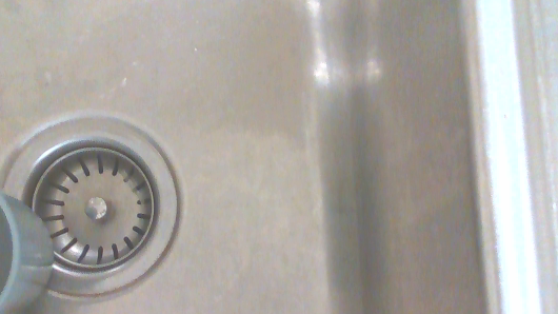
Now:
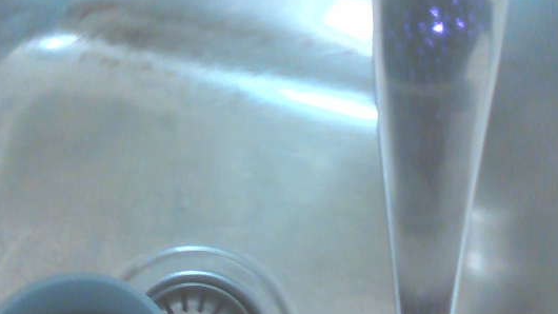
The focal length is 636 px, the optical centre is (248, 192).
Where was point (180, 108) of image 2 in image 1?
out of view
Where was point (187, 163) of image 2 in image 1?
[40, 38]
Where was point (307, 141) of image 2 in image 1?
out of view
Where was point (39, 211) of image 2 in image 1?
out of view
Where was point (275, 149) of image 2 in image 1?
[121, 0]
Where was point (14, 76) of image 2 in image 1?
out of view
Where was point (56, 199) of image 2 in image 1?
out of view
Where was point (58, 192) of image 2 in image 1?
out of view
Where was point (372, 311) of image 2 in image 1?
[244, 134]
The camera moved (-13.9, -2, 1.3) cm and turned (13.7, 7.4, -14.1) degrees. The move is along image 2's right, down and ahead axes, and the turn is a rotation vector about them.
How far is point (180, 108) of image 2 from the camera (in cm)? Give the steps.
In image 1: out of view, so can't triangulate
Depth by eye ≈ 42.7 cm
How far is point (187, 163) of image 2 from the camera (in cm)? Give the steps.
In image 1: (40, 38)
Lens distortion: small
Corrected for the turn = (40, 38) rotated by (-13.7, -7.4, 14.1) degrees = (-18, 132)
Disparity in x = -18 − 187 = -205 px
Pixels from centre = -18 − 248 = -266 px
Depth = (focal length × move right − pixels from centre × move ahead) ÷ disparity = (636 × (-13.9) − (-266) × 1.3) ÷ (-205) = (-8840.4 − (-345.8)) ÷ (-205) = -8494.6 ÷ (-205) = 41.4 cm
